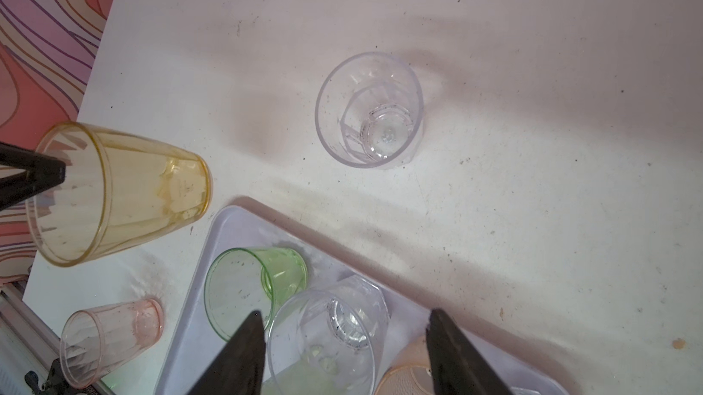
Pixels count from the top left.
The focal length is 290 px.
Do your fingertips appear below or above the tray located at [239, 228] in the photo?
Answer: Below.
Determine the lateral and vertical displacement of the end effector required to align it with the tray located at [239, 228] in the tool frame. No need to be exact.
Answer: 129 millimetres to the left, 133 millimetres down.
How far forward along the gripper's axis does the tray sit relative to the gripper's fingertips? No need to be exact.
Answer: Around 214 millimetres.
